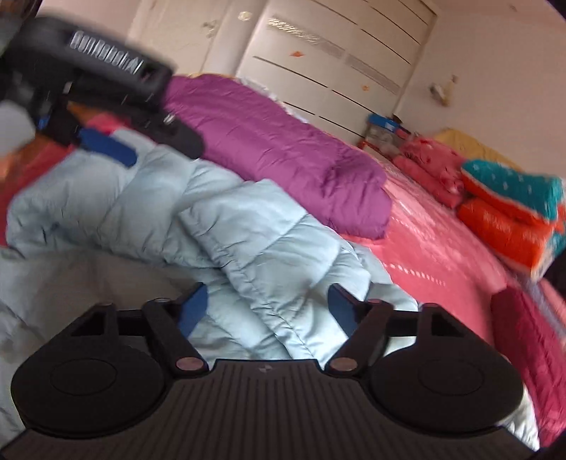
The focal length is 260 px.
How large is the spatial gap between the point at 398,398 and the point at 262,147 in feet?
1.055

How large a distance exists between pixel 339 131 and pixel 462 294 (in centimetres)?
228.2

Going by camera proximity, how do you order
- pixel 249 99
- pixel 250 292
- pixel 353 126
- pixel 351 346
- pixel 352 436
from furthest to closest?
1. pixel 353 126
2. pixel 249 99
3. pixel 250 292
4. pixel 351 346
5. pixel 352 436

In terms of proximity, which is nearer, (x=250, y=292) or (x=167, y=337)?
(x=167, y=337)

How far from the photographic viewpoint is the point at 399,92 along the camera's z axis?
2231mm

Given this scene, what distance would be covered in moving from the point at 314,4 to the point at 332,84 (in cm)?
79.5

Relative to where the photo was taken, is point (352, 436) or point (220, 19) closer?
point (352, 436)

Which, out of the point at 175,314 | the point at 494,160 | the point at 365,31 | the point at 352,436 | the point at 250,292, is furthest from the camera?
the point at 365,31

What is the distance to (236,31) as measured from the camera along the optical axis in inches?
80.05

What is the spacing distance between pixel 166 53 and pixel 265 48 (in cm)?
106.0

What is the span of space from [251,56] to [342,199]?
6.821ft

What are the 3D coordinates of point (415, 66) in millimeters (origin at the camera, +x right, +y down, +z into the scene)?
(1470, -1695, 2061)

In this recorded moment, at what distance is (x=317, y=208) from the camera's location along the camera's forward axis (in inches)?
12.94

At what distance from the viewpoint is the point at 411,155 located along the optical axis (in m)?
1.504

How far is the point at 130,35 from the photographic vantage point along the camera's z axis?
1.810m

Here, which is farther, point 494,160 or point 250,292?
point 494,160

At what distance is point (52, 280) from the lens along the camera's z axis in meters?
0.121

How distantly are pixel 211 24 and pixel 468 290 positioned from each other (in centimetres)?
281.0

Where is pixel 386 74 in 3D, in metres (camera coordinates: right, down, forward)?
(1.111, -1.530, 2.100)

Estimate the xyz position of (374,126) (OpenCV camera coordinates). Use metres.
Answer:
(0.956, -0.983, 2.252)

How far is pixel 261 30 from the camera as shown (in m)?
1.719

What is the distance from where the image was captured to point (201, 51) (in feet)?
6.871

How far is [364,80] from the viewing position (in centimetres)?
211.9
